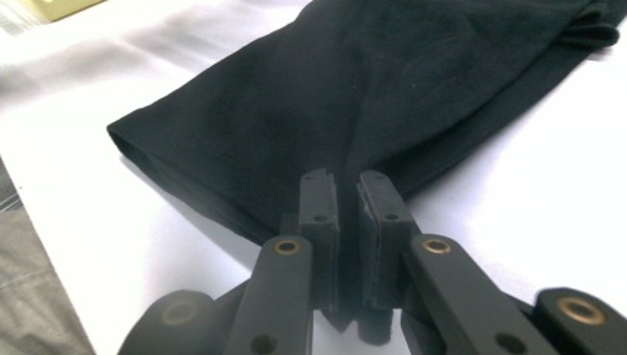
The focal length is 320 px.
Q: please estimate depth for the spot at pixel (363,309)
A: ~9.9 cm
Q: please estimate depth for the spot at pixel (447,277)
A: ~5.9 cm
Q: please estimate depth for the spot at pixel (308,209)
A: ~8.5 cm
